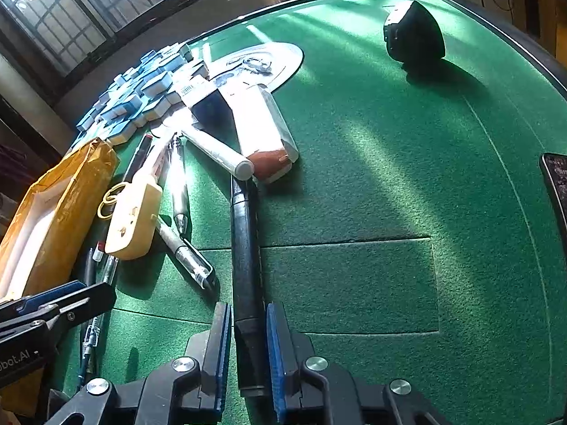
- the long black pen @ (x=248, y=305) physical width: 1.4 centimetres.
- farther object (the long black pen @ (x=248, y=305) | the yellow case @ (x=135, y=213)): The yellow case.
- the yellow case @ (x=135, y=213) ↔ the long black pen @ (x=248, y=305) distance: 12.4 centimetres.
